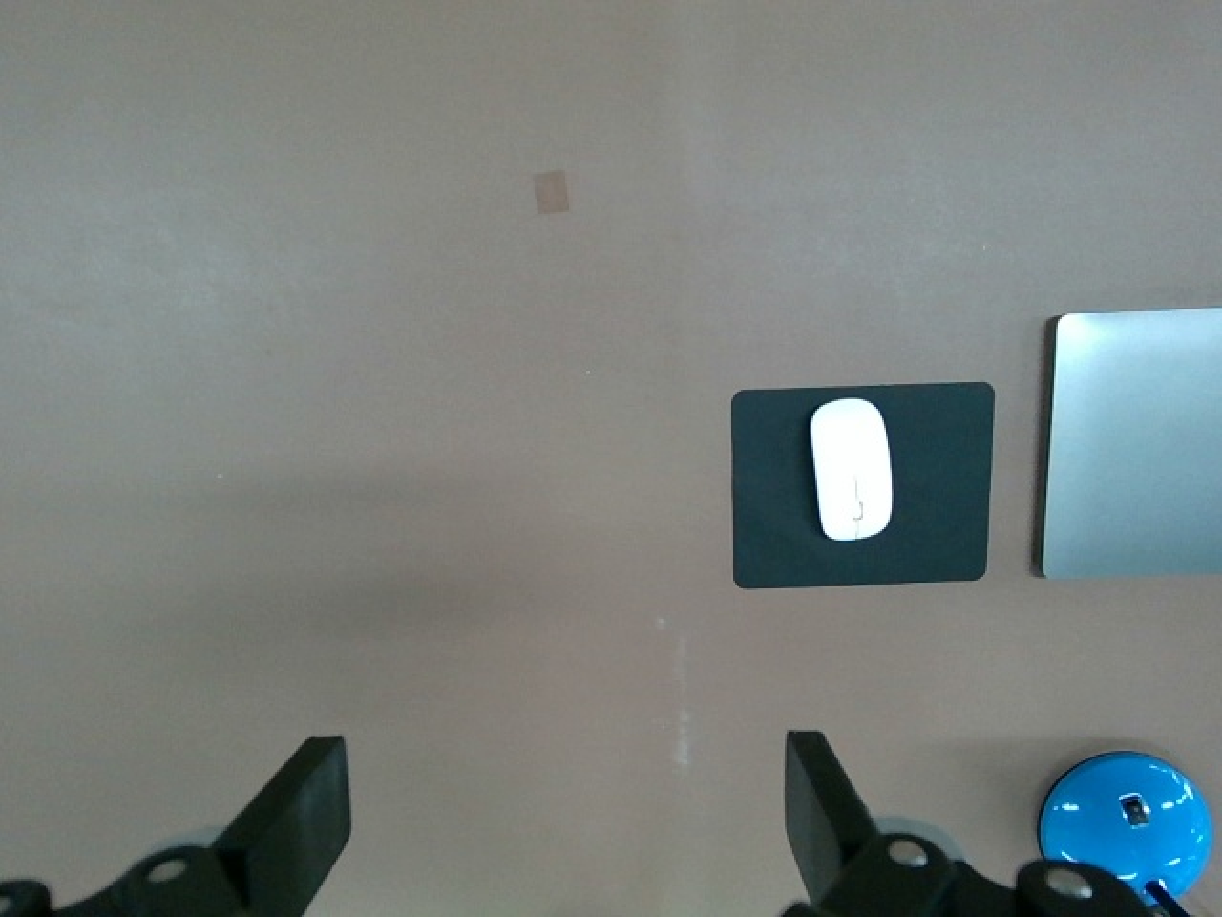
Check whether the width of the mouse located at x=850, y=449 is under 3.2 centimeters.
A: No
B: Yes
A
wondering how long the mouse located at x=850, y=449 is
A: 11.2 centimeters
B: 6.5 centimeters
A
